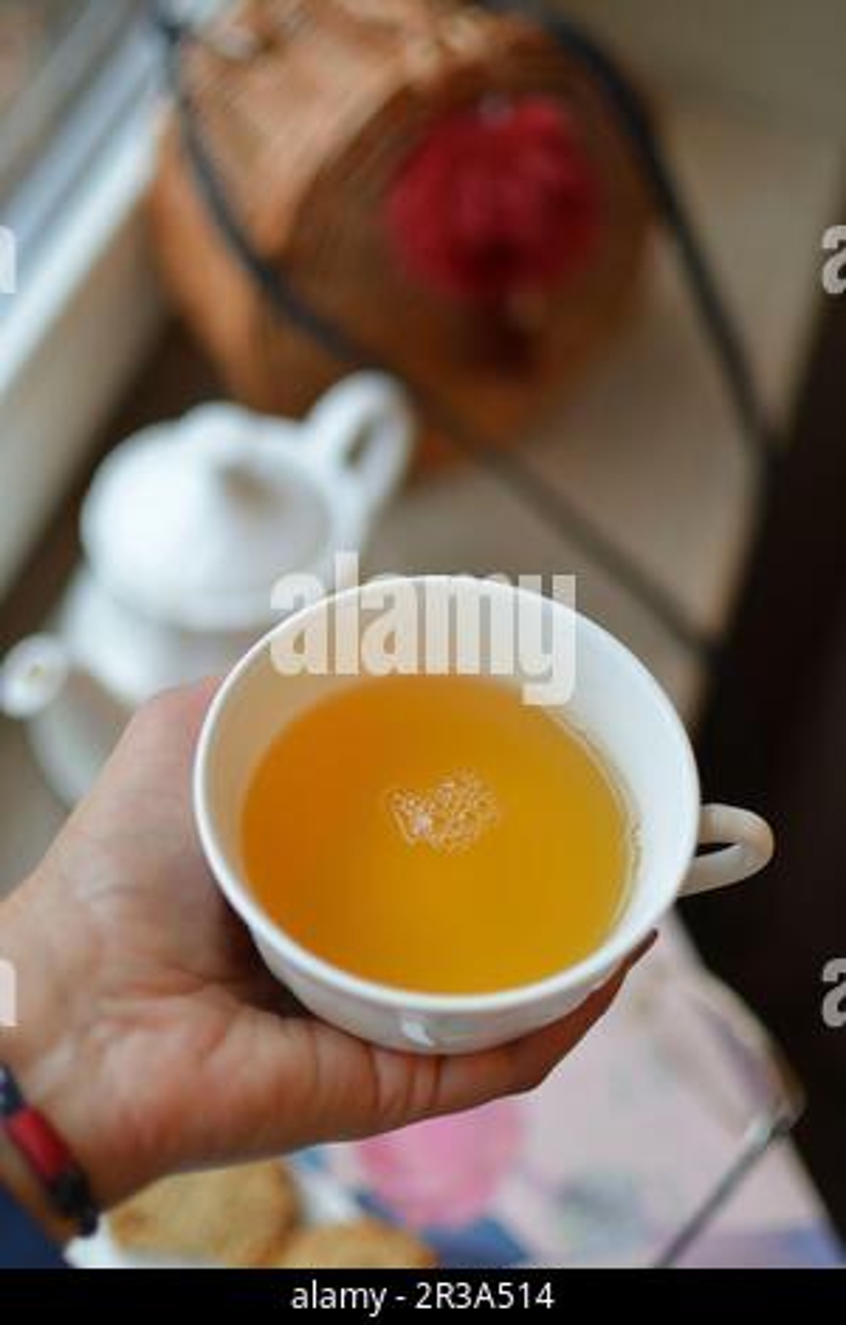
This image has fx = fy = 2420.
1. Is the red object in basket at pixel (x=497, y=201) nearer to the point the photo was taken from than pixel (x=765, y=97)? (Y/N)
Y
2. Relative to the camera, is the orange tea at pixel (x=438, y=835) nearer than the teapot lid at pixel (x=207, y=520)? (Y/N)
Y
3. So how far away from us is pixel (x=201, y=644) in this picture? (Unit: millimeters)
811
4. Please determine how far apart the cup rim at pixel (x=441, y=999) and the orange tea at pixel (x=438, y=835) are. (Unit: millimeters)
42
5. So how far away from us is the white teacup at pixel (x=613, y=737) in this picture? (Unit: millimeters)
514
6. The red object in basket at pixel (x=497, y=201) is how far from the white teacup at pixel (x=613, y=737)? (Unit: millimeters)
435
